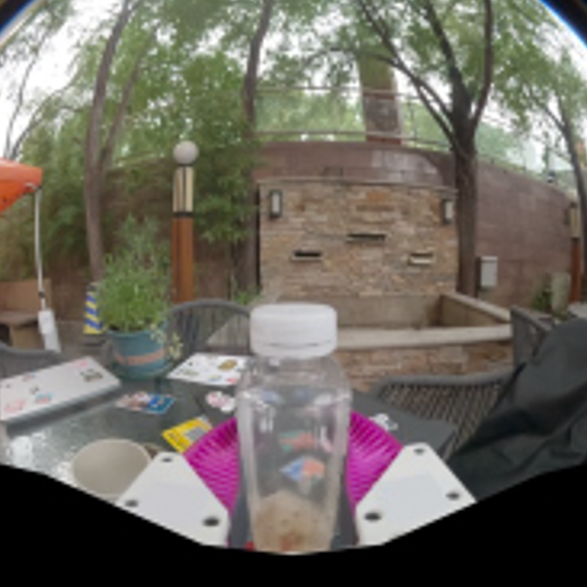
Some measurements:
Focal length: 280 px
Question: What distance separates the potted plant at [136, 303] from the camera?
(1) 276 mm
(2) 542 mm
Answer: (2)

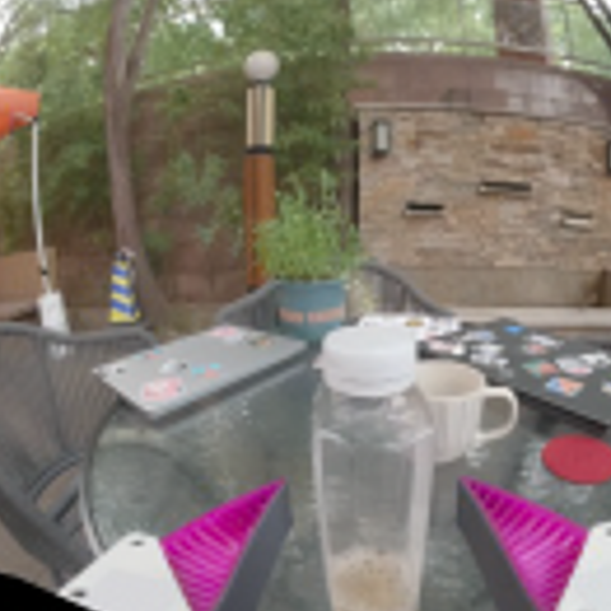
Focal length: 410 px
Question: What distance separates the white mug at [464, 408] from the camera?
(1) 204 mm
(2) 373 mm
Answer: (2)

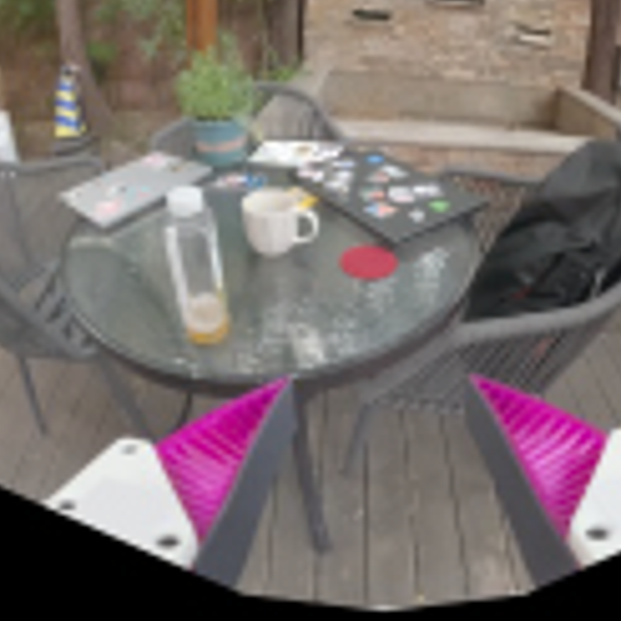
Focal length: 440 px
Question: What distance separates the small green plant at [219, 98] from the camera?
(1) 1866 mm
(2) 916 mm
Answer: (2)

